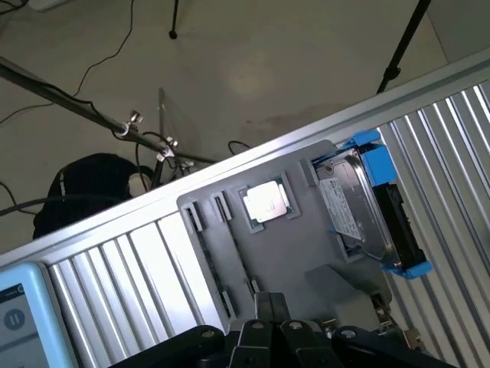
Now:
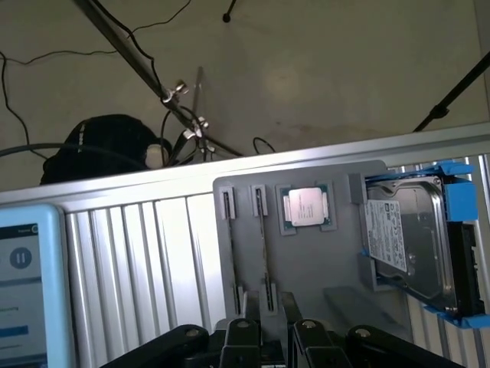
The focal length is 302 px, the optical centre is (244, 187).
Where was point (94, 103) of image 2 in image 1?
[68, 149]
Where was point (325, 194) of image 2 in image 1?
[281, 185]
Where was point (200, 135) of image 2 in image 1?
[172, 154]
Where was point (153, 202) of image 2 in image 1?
[127, 234]
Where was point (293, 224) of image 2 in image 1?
[259, 220]
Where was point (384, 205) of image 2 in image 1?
[330, 183]
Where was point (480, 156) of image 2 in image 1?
[418, 111]
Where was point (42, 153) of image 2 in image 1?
[30, 210]
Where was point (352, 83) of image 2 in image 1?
[309, 65]
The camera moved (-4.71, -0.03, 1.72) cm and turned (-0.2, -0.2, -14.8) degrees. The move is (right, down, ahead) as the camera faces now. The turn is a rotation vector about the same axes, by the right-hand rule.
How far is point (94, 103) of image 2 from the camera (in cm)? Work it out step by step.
Match in image 1: (68, 149)
Lens distortion: small
With the camera's turn undone = (68, 149) rotated by (0.2, 0.2, 14.8) degrees = (85, 104)
Parallax in x = 85 - 94 = -9 px, too small to triangulate
Depth by eye: about 124.3 cm
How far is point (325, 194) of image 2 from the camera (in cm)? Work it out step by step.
Match in image 1: (281, 185)
Lens distortion: small
With the camera's turn undone = (281, 185) rotated by (0.2, 0.2, 14.8) degrees = (281, 194)
Parallax in x = 281 - 325 = -44 px
Pixels from centre = 281 - 244 = 37 px
Depth = (focal length * move right - pixels from centre * move ahead) / parallax = (302 * (-4.71) - 37 * 1.72) / (-44) = (-1422.42 - 63.64) / (-44) = -1486.06 / (-44) = 33.8 cm
